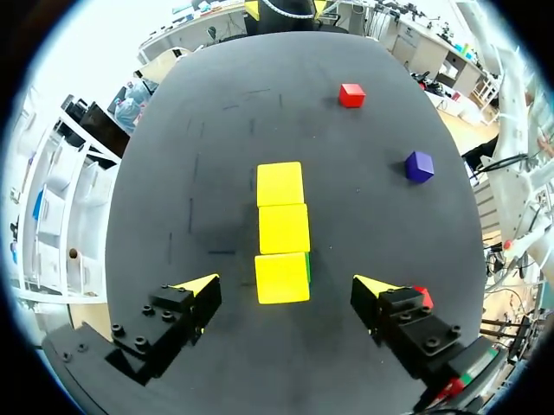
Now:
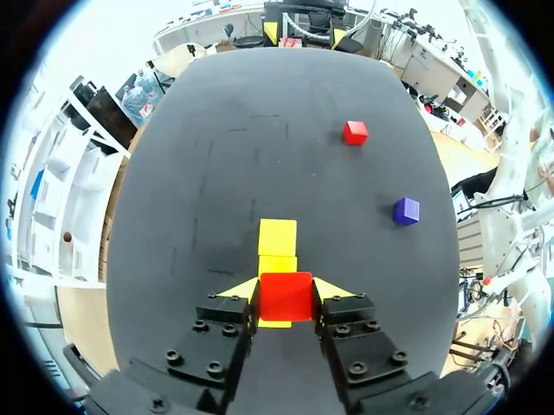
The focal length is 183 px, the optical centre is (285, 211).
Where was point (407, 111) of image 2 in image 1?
[401, 74]
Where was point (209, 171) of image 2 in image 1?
[203, 149]
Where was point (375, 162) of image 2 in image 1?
[376, 121]
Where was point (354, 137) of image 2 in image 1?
[351, 98]
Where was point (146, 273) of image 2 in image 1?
[144, 267]
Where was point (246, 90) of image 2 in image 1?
[234, 73]
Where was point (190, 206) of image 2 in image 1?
[185, 187]
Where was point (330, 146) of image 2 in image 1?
[327, 110]
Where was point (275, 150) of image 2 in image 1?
[270, 120]
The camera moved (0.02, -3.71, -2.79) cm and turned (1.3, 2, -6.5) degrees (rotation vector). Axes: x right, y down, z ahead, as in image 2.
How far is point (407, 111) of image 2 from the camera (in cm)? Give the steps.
Same point in image 1: (401, 74)
Lens distortion: too large to triangulate
Depth by eye ≈ 32.3 cm
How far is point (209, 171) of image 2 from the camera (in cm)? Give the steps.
Same point in image 1: (203, 149)
Lens distortion: too large to triangulate
Depth by eye ≈ 26.8 cm
